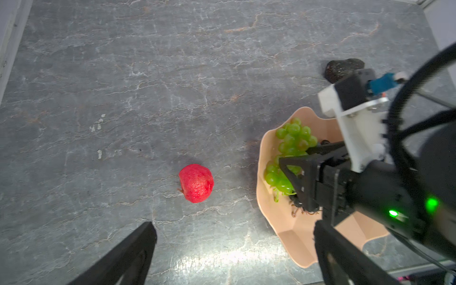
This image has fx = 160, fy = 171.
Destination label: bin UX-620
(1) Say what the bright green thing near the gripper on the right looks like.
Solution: It looks like a bunch of green grapes.
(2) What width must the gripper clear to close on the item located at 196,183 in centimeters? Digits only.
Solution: 5.2
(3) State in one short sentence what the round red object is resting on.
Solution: The round red object is on a grey surface.
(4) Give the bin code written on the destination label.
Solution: Bin UX-620
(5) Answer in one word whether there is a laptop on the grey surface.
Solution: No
